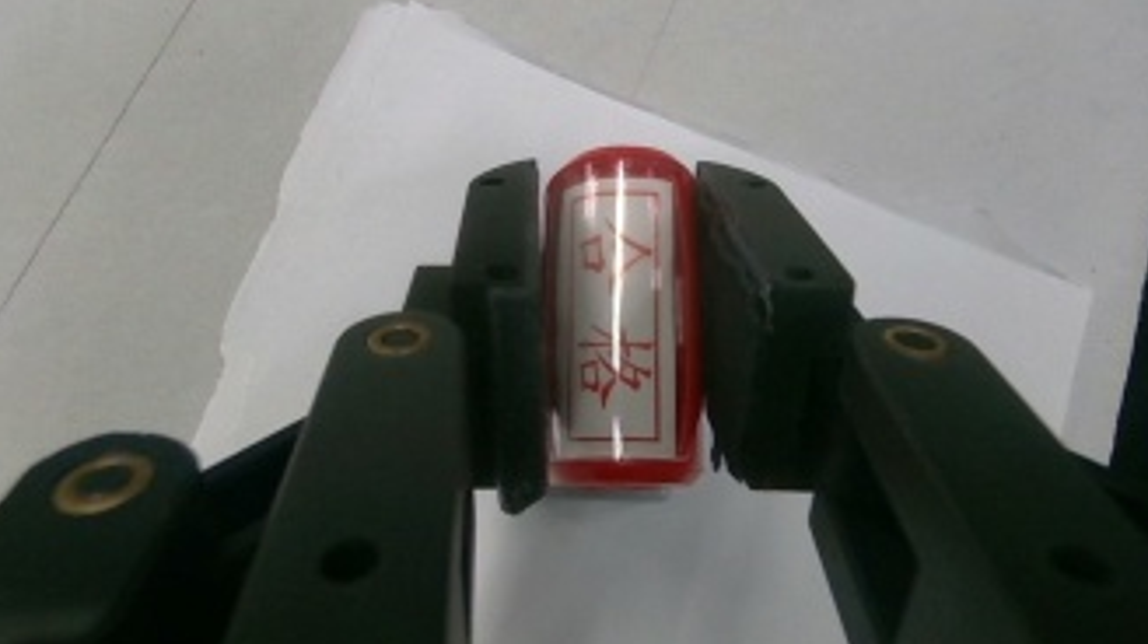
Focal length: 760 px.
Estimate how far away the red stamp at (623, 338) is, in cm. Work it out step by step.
Real span: about 4.7 cm
Endpoints: (623, 148), (623, 488)
Span in the image = 488 - 148 = 340 px
Distance = focal length * real span / span in the image = 760 * 4.7 / 340 = 10.5 cm
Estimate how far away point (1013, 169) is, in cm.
15.6
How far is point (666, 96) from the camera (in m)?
0.156
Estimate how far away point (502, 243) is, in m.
0.093
